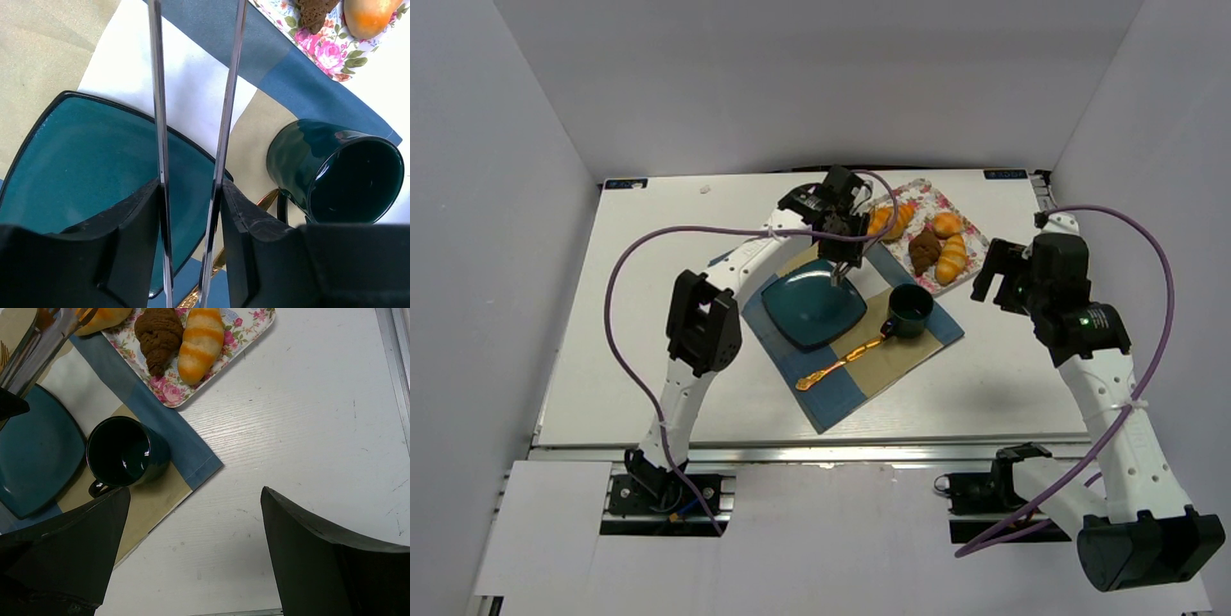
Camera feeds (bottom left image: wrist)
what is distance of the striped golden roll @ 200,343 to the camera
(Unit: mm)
The distance from the camera to the striped golden roll @ 200,343 comes out to 348 mm.
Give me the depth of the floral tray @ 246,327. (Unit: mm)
The floral tray @ 246,327 lies at roughly 373 mm from the camera.
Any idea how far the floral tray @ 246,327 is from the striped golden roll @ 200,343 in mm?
In the real scene, the floral tray @ 246,327 and the striped golden roll @ 200,343 are separated by 82 mm, point to point.
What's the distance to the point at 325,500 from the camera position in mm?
The camera sees the point at 325,500 at a depth of 347 mm.
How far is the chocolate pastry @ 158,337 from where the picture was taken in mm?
From where the picture was taken, the chocolate pastry @ 158,337 is about 351 mm away.
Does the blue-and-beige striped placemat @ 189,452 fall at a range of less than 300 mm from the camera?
No
